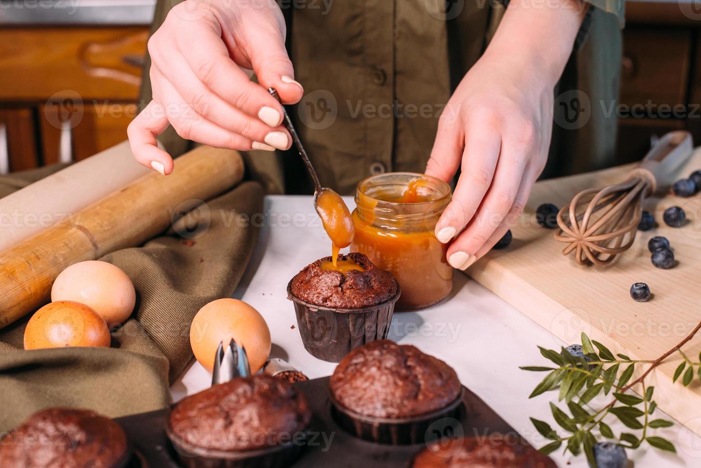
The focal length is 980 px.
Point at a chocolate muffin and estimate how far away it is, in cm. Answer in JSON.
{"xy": [392, 393], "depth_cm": 51.7}
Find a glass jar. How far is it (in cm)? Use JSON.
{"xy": [405, 233], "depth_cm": 68.9}
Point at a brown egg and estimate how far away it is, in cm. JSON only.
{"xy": [66, 327], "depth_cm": 61.1}
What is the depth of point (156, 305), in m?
0.67
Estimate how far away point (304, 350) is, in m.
0.65
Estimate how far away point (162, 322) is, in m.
0.65
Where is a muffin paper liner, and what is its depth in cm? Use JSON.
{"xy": [396, 426], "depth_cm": 50.8}
